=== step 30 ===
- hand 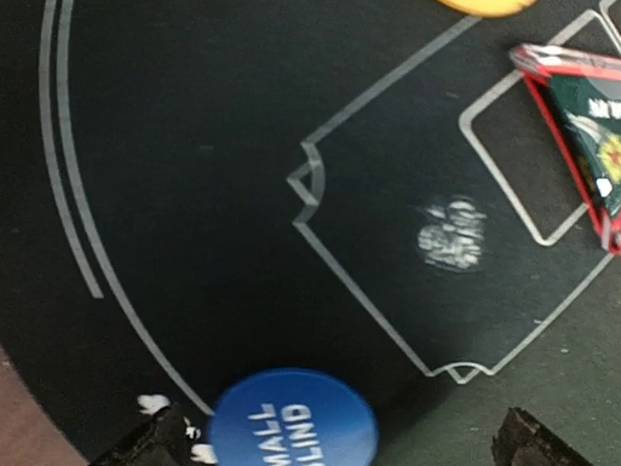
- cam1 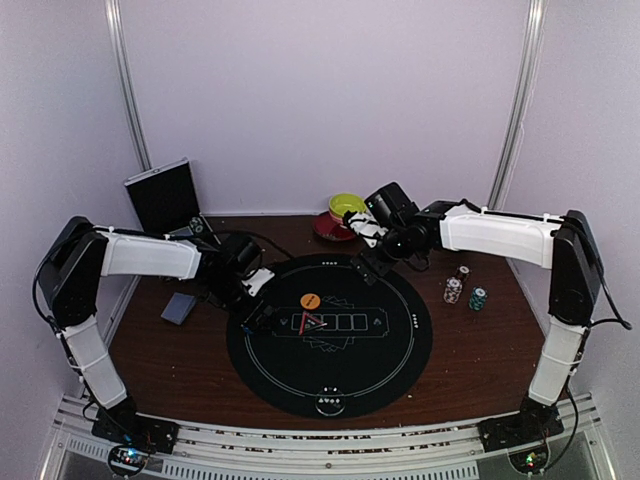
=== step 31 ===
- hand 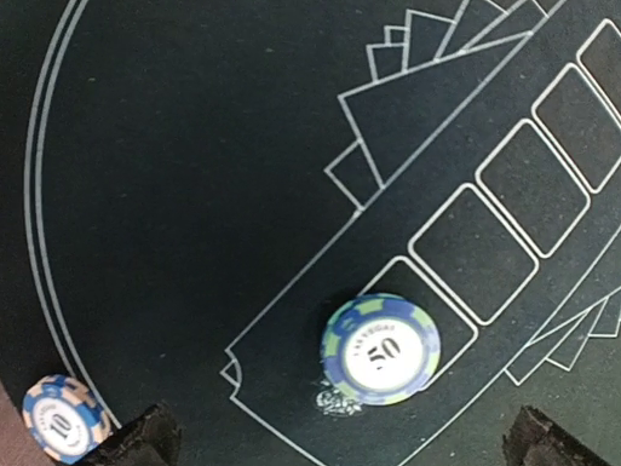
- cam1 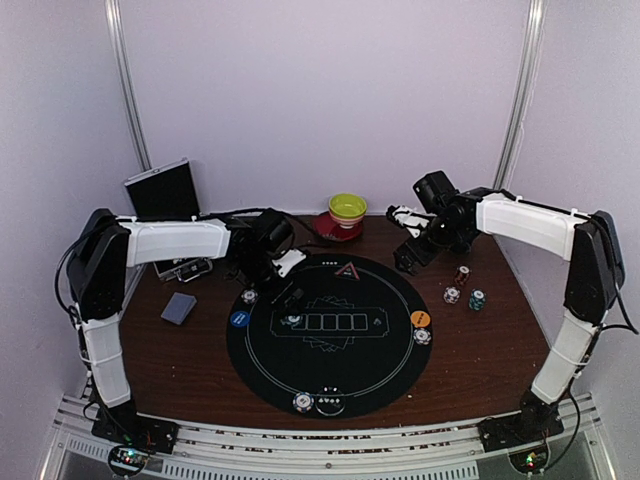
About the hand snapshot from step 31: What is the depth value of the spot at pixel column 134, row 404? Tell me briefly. 5.7 inches or so.
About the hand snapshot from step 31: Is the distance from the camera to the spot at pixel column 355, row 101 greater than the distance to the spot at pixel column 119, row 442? yes
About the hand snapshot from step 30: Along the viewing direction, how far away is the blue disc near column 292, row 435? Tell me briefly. Looks like 4.2 inches.
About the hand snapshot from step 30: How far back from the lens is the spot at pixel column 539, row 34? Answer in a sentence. The spot at pixel column 539, row 34 sits about 3.8 inches away.
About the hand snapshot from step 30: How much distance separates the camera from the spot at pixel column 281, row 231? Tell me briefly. Estimated at 4.0 inches.
